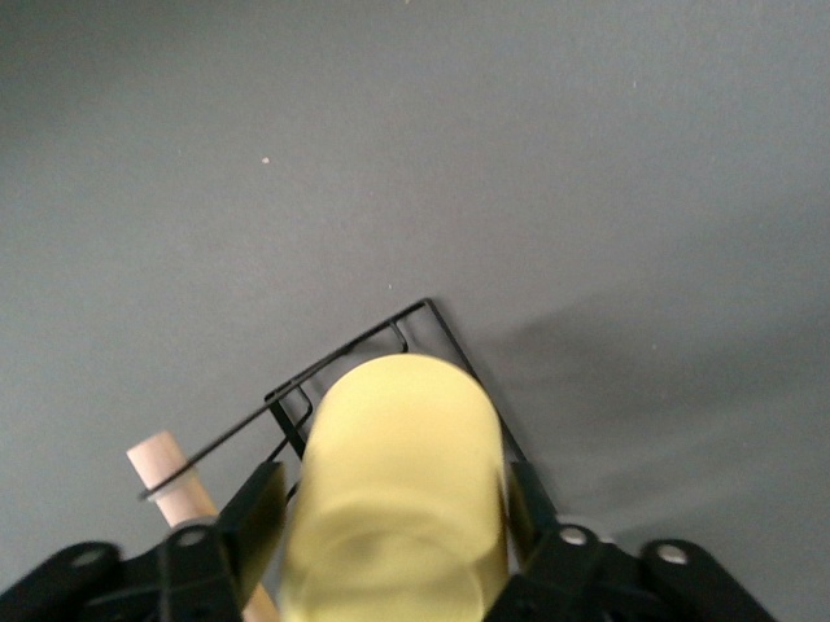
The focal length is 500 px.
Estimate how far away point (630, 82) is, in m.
0.268
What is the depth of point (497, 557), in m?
0.125
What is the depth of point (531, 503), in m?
0.128
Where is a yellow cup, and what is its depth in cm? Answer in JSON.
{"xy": [396, 530], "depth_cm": 11.8}
